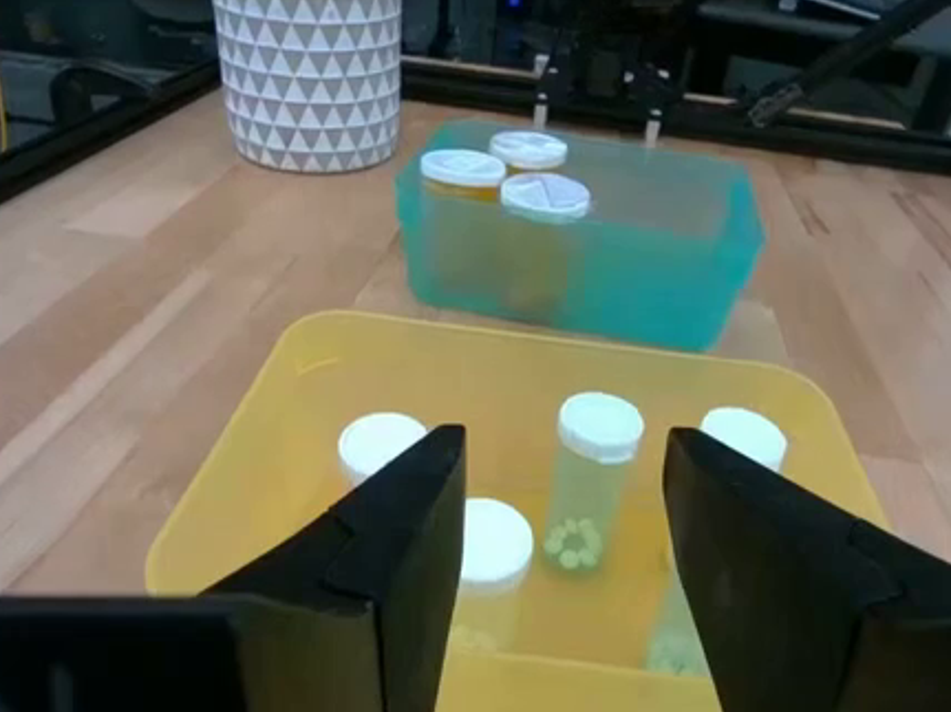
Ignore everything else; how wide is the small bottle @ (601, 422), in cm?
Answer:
2.1 cm
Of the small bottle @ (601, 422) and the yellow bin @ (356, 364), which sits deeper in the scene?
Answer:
The yellow bin
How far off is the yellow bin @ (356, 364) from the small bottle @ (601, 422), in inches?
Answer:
3.7 in
